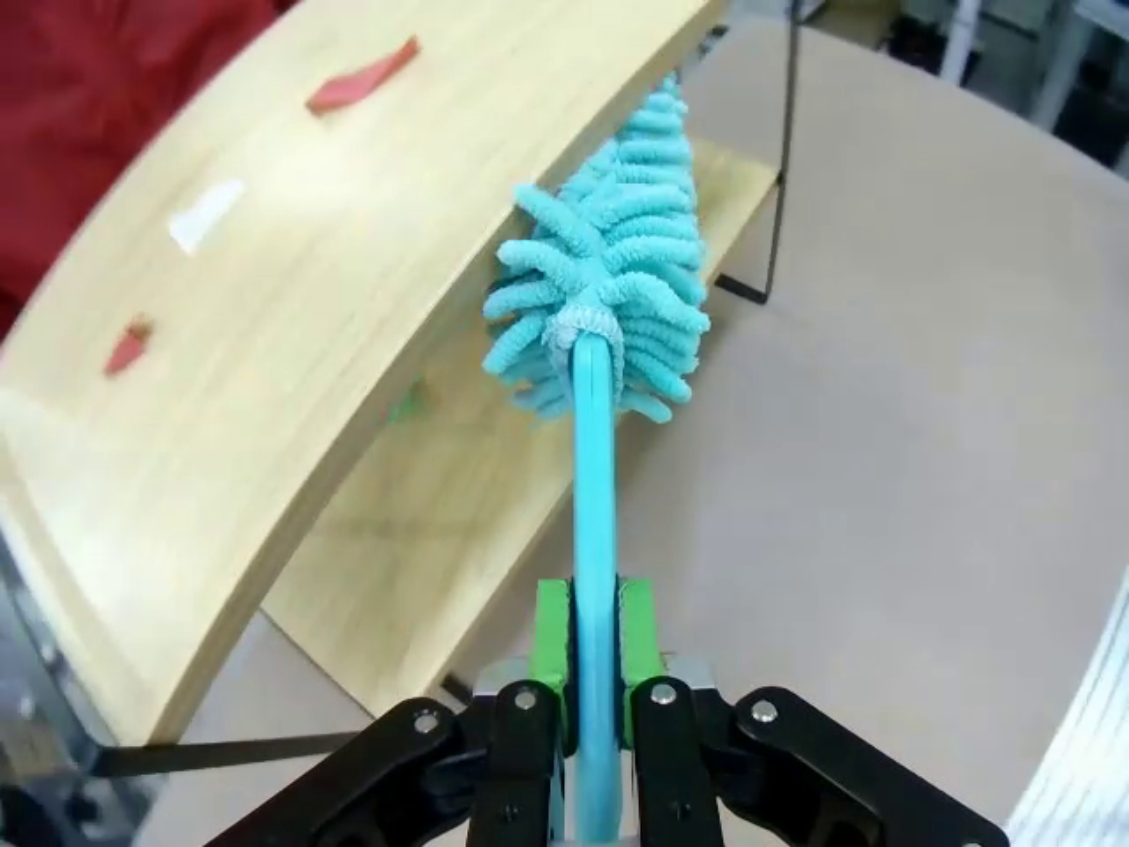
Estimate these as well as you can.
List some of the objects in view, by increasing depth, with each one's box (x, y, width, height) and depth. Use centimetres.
1. green paper scrap: [619, 579, 48, 169]; 11.6 cm
2. red paper scrap: [104, 318, 49, 58]; 17.6 cm
3. red paper scrap: [307, 35, 113, 80]; 19.9 cm

